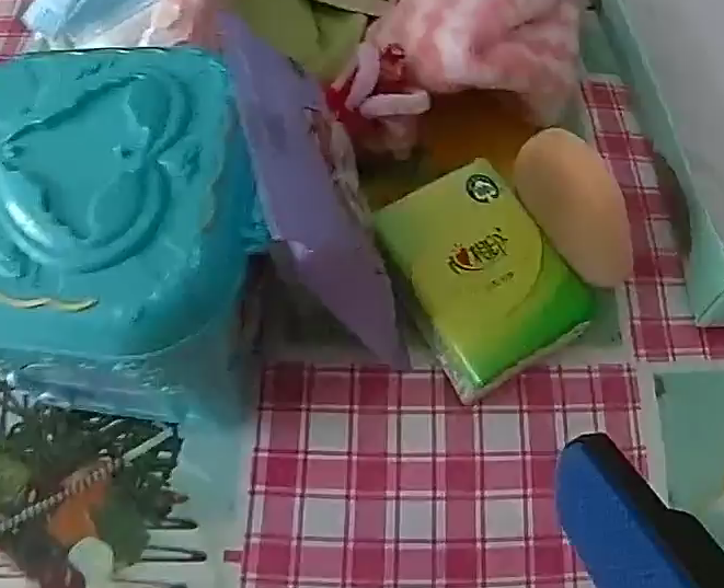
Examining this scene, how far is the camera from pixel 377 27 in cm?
23.6

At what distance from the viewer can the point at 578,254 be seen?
19.2cm

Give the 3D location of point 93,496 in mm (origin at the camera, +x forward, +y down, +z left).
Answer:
(182, 62, 78)

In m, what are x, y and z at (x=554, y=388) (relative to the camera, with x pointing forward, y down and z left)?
(0.205, 0.030, -0.061)

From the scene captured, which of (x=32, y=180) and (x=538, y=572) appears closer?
(x=32, y=180)

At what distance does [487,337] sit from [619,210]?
0.052 metres

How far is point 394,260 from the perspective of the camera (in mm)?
199

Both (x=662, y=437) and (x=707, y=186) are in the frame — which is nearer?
(x=662, y=437)

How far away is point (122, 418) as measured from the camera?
195mm

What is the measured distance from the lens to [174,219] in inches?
5.03

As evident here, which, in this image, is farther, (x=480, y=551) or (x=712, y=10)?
(x=712, y=10)

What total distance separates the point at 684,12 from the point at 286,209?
27.3cm

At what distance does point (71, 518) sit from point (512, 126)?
206 mm

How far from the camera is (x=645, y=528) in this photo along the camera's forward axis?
0.085 m

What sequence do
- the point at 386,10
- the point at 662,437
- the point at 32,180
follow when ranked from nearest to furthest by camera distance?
1. the point at 32,180
2. the point at 662,437
3. the point at 386,10

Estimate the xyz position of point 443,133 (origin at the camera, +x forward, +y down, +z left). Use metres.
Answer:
(0.247, -0.060, -0.031)

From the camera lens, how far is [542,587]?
0.573 ft

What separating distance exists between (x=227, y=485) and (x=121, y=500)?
0.032 m

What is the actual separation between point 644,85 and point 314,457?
0.591ft

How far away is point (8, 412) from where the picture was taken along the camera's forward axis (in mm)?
193

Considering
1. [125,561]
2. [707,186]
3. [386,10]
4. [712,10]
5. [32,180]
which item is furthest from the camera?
[712,10]

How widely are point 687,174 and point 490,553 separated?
0.134m

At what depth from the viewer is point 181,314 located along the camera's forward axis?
0.405 ft
